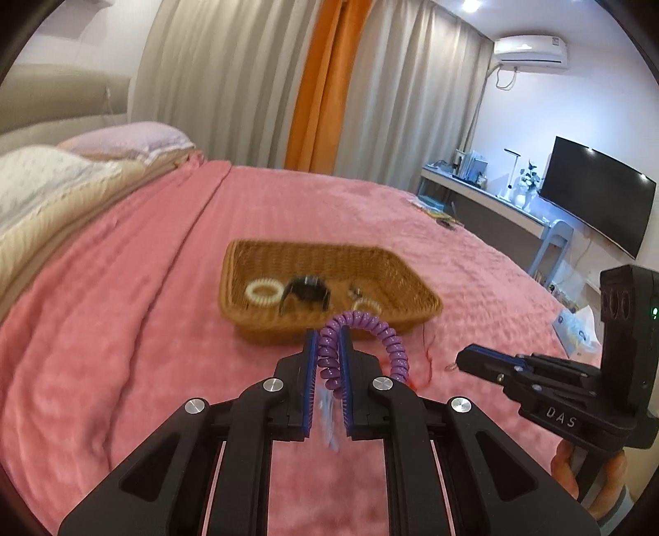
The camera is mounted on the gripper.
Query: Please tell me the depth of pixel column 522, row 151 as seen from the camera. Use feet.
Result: About 5.0 ft
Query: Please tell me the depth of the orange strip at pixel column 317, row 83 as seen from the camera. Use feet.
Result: About 5.1 ft
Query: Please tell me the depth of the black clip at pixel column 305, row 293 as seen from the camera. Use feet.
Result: About 1.1 ft
